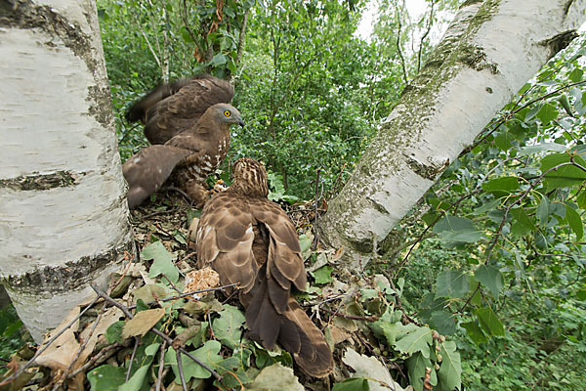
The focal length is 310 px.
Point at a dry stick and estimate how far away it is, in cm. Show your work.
Position in the image: (154, 330)
Opposite edges: (90, 285), (221, 378)
Size in pixels = √((221 - 90)² + (378 - 285)²) = 161 px
Physical size ≈ 25.9 cm
Depth = focal length × physical size / size in pixels = 310 × 25.9 / 161 = 49.9 cm
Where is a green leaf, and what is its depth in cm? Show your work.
Position in the image: (191, 365)
Opposite edges: (171, 368), (221, 356)
Size in pixels = √((221 - 171)² + (368 - 356)²) = 51 px
Physical size ≈ 8.3 cm
Depth = focal length × physical size / size in pixels = 310 × 8.3 / 51 = 50.5 cm
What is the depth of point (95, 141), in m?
0.546
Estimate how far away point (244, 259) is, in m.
0.725
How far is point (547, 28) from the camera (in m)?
0.666
